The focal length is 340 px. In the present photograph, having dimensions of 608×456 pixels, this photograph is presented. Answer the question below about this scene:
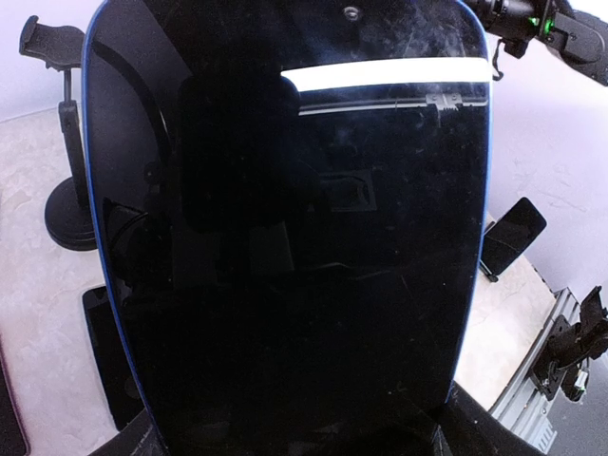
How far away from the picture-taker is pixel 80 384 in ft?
0.770

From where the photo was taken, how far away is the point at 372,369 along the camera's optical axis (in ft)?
0.209

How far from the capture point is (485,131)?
0.056m

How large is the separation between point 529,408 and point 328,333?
0.501 m

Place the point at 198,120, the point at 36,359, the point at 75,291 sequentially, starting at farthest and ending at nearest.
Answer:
the point at 75,291, the point at 36,359, the point at 198,120

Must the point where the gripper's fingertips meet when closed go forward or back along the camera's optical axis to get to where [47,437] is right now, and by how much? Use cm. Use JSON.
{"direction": "forward", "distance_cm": 9.7}

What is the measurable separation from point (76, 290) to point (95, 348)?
0.071 metres

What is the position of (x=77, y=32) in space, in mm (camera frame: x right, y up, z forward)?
(-178, 153, 188)

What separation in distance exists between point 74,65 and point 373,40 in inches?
10.29

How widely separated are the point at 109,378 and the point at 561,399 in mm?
626

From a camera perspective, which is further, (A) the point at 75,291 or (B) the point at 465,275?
(A) the point at 75,291

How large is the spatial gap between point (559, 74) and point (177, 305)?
745mm

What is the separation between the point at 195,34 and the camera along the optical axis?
0.147ft

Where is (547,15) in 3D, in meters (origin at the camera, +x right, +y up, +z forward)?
(0.209, 0.183, 0.194)

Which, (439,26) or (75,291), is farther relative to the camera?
(75,291)

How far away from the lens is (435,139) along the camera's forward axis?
0.054 m

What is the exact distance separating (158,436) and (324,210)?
0.067 m

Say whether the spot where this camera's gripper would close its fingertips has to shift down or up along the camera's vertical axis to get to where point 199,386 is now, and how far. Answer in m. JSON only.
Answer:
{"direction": "up", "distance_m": 0.019}

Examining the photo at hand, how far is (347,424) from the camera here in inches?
2.61

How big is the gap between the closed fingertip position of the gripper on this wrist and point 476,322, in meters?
0.429

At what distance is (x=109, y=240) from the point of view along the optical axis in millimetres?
52

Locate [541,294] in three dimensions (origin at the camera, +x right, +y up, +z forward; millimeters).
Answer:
(463, -128, 534)

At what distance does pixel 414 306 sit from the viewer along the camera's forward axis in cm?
6.2

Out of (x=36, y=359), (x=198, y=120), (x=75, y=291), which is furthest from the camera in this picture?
(x=75, y=291)

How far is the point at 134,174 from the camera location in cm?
4.9

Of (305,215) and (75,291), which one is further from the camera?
(75,291)

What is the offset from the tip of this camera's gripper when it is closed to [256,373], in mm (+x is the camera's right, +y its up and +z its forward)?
(-11, 23, -34)
